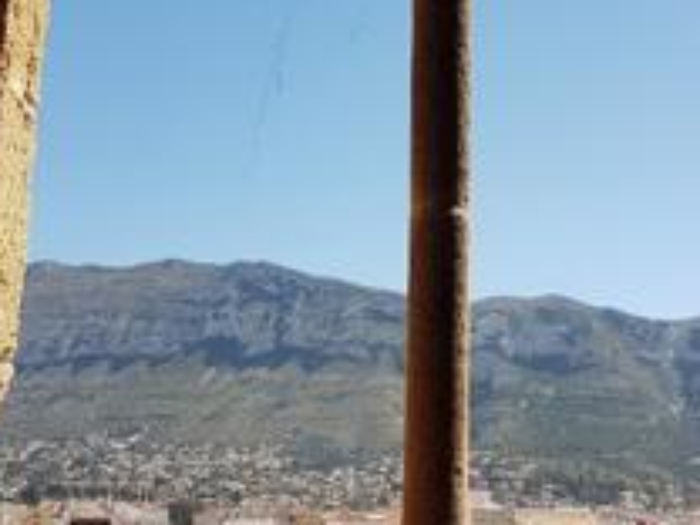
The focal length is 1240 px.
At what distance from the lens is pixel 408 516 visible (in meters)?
2.76

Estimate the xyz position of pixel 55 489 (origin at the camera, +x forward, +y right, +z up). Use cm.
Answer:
(5626, -1272, -973)

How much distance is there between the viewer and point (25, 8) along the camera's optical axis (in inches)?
96.9

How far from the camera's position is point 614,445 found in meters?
64.6

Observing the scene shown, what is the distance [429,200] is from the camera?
281cm

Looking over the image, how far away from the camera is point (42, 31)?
8.38 ft

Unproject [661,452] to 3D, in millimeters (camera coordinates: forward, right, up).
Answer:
(64237, 16018, -9722)

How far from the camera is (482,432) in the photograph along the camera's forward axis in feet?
222

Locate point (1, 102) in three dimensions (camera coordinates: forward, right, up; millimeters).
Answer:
(2378, -659, 305)

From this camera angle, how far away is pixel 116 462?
6144 cm

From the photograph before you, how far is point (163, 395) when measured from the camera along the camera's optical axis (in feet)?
232

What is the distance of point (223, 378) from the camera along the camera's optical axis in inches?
2903
